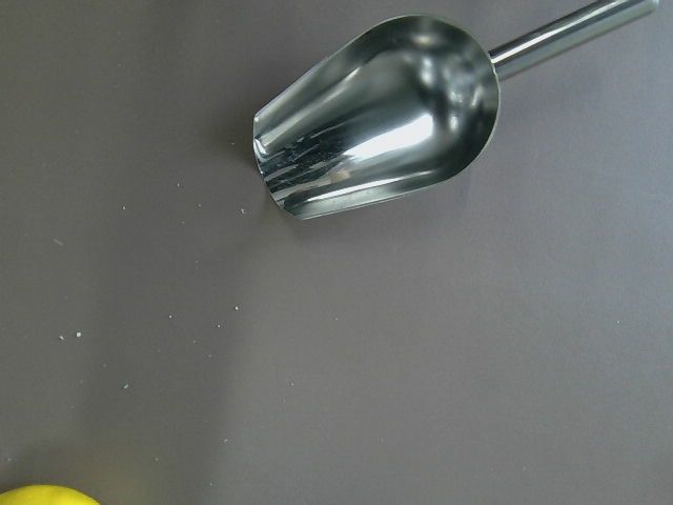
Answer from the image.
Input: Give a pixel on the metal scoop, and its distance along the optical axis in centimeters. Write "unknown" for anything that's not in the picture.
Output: (384, 109), 28.6 cm
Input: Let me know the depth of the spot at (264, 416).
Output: ~32.0 cm
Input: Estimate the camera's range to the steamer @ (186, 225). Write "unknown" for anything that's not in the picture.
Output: unknown
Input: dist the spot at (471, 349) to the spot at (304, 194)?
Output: ~15.1 cm
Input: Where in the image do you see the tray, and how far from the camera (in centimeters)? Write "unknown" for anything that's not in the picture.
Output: unknown
